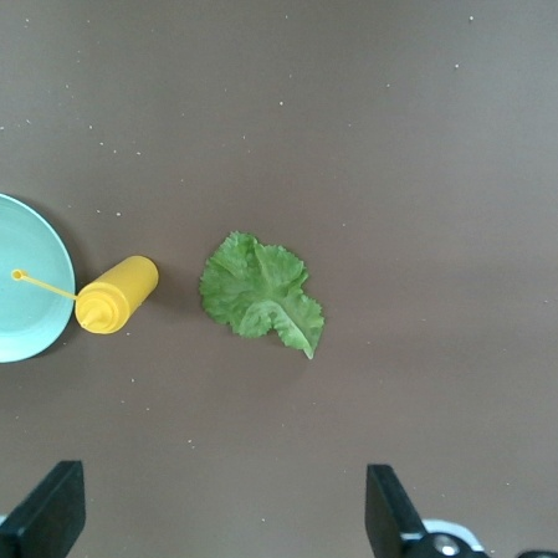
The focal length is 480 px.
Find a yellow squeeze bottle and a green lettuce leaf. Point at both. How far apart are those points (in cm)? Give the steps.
Yellow squeeze bottle: at (107, 301), depth ≈ 41.3 cm
Green lettuce leaf: at (251, 280), depth ≈ 55.3 cm
Difference across the image ≈ 12.3 cm
Depth difference = 55.3 − 41.3 = 14.0 cm
Total distance = √(difference across the image² + depth difference²) = √(12.3² + 14.0²) = 18.6 cm
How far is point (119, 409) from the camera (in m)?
0.606
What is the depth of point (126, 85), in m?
0.506
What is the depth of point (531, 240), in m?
0.544
